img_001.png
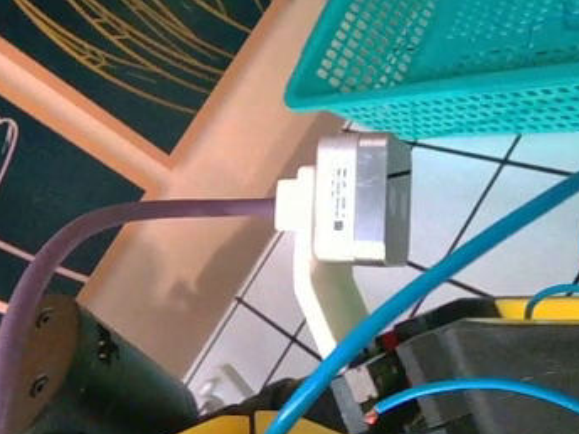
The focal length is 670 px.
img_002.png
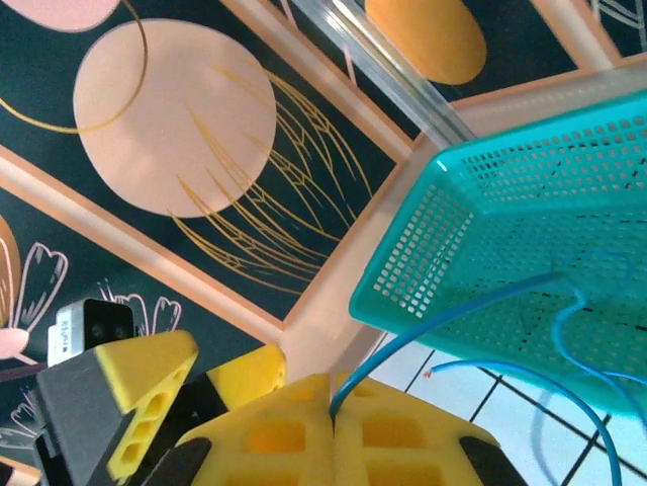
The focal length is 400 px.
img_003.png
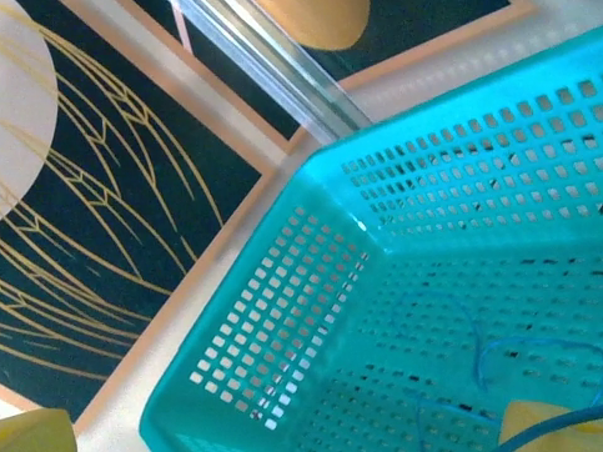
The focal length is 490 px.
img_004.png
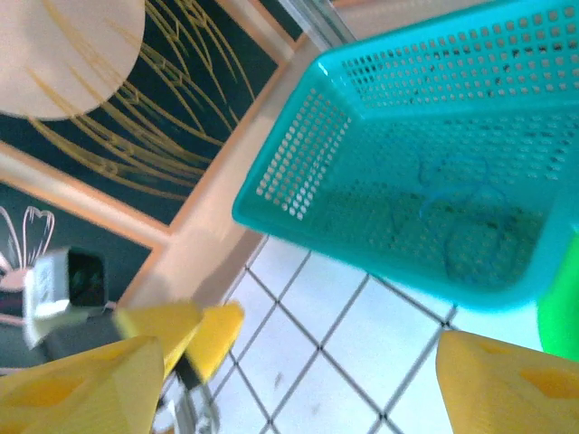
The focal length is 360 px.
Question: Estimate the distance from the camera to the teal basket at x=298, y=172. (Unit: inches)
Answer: About 19.4 inches

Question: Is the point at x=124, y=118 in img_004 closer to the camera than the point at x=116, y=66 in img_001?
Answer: Yes

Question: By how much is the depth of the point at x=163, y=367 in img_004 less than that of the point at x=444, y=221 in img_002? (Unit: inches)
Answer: 17.8 inches

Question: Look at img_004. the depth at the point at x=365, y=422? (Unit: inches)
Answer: About 12.9 inches

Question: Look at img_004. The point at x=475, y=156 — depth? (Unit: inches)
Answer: About 14.5 inches

